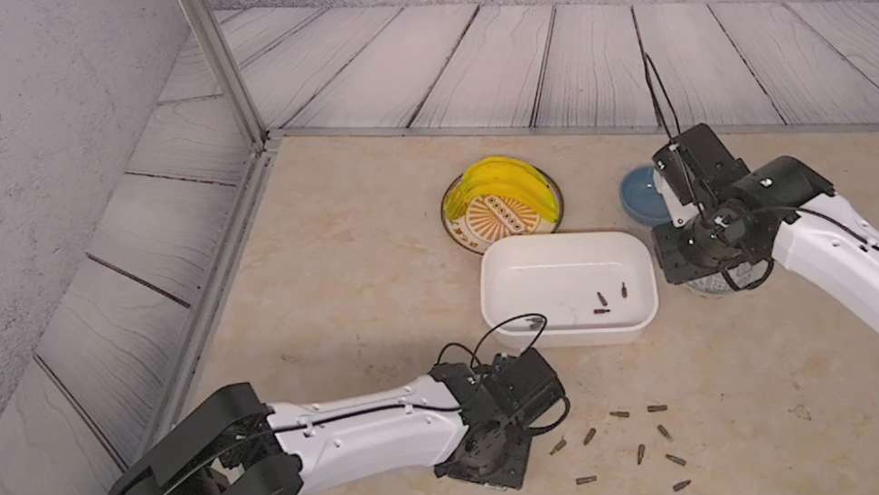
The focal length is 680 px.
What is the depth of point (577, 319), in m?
0.985
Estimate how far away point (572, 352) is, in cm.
95.7
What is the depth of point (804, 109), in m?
1.239
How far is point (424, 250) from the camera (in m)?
1.075
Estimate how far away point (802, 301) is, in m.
1.006
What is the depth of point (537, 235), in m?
1.084
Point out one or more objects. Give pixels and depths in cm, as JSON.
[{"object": "yellow banana bunch", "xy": [494, 176], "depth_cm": 109.3}]
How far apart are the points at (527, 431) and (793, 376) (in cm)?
38.9
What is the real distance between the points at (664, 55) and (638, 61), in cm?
4.3
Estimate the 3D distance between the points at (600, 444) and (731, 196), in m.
0.443
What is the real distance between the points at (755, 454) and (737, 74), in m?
0.623
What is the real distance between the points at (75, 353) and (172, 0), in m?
0.523
